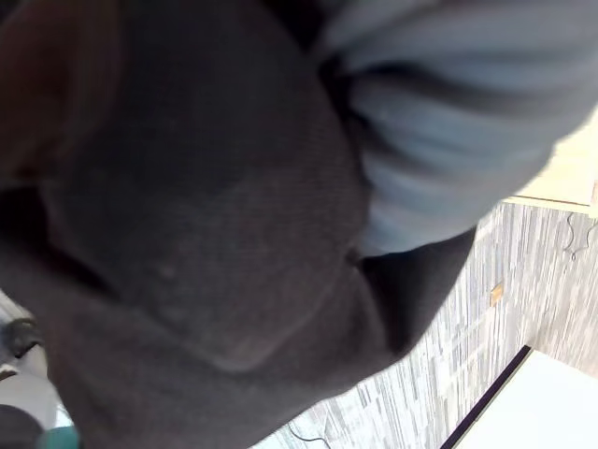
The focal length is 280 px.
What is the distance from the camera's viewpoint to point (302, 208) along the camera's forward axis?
2.22 inches

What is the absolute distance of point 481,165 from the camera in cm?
5.8

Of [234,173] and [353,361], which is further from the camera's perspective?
[353,361]

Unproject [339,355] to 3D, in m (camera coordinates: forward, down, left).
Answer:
(0.076, 0.033, -0.009)

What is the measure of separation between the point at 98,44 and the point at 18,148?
0.078ft

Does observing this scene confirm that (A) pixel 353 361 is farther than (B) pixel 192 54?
Yes

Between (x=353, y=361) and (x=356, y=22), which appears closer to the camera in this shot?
(x=356, y=22)

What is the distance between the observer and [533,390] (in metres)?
1.601

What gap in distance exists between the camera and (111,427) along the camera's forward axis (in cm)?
7.1

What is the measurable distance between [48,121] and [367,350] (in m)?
0.089

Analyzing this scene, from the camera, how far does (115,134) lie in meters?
0.050

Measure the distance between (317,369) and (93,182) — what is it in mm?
64

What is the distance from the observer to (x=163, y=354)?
56mm

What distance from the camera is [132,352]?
0.183 ft

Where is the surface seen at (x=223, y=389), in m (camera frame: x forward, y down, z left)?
(0.062, 0.034, 0.018)

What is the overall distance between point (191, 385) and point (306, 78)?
6.6 centimetres

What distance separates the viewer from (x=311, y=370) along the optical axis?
0.072 m

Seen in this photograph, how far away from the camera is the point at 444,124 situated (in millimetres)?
52

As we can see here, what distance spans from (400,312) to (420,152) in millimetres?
51

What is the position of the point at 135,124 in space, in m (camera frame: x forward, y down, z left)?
(0.049, -0.019, 0.030)
